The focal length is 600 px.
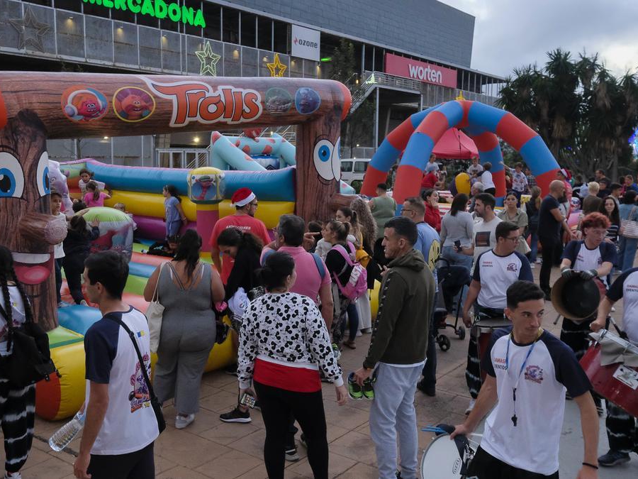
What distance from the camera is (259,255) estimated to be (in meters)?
5.13

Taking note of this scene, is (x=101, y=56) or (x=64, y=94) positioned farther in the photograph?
(x=101, y=56)

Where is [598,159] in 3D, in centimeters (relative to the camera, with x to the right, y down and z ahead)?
(1306, -375, 2917)

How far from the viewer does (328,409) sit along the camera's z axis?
497 centimetres

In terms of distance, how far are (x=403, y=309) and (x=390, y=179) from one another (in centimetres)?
1848

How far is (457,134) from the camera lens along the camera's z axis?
18509 mm

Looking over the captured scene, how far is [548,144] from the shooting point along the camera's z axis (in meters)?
29.1

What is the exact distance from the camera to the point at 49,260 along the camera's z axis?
5.28 meters

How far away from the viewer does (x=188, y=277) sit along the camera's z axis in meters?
4.38

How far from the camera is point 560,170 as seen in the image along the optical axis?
13.2m

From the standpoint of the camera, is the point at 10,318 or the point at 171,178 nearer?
the point at 10,318

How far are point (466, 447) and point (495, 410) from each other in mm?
336

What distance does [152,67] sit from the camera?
87.4ft

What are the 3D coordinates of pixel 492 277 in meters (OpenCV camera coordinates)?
(1.35, 0.30, 4.83)

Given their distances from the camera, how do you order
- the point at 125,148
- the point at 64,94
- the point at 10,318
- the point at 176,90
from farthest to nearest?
the point at 125,148
the point at 176,90
the point at 64,94
the point at 10,318

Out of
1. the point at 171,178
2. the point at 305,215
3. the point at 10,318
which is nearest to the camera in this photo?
the point at 10,318

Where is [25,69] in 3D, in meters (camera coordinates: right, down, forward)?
(-12.20, -7.09, 24.48)

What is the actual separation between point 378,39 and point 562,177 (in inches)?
1158

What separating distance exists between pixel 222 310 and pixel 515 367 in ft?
8.91

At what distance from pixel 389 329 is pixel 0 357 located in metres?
2.19

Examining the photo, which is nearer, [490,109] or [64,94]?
[64,94]

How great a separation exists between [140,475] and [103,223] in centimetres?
516

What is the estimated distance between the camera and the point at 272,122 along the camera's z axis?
7.60 meters
